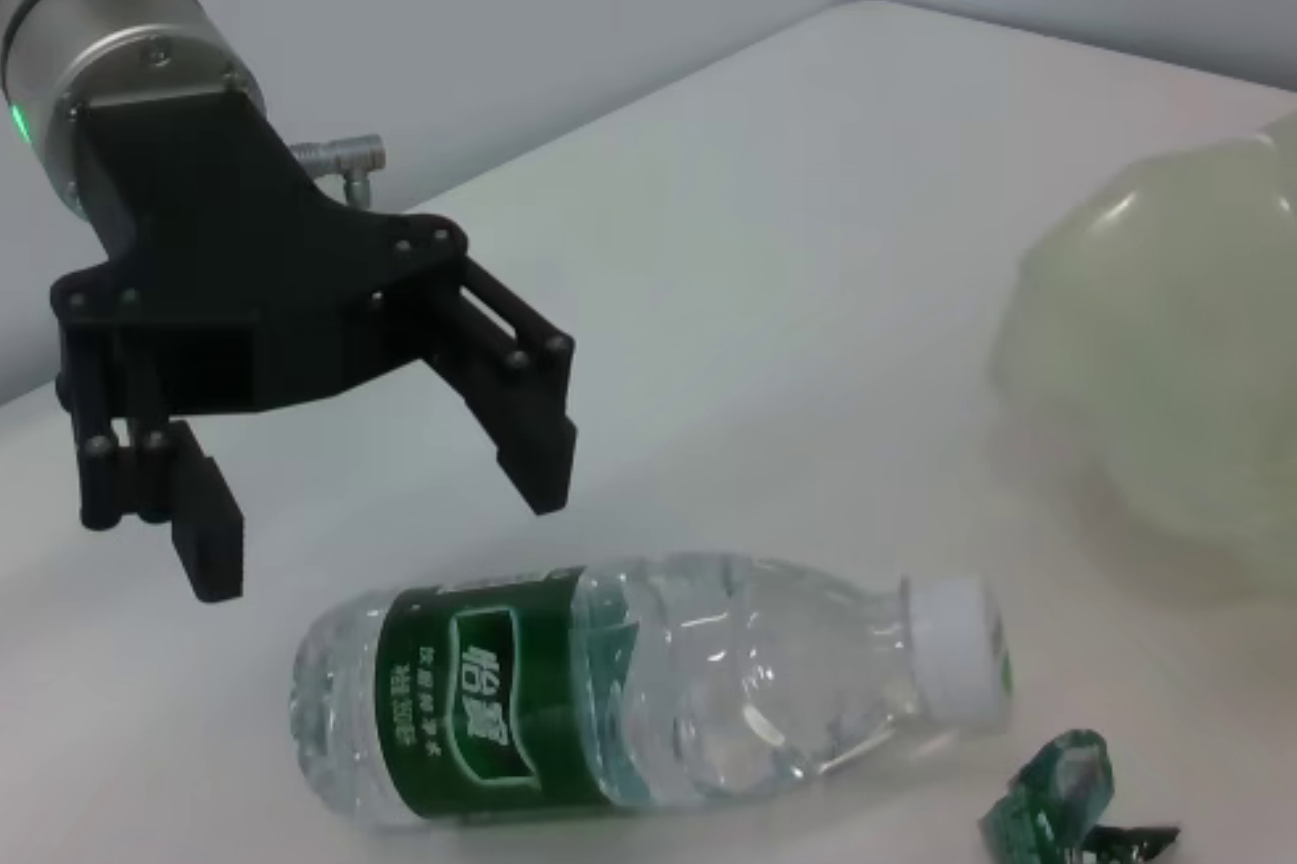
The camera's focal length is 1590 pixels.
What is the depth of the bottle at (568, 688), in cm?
39.9
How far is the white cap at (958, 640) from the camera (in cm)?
35.1
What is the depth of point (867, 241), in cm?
63.9
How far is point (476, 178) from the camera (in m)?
0.871
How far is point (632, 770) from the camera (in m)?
0.380
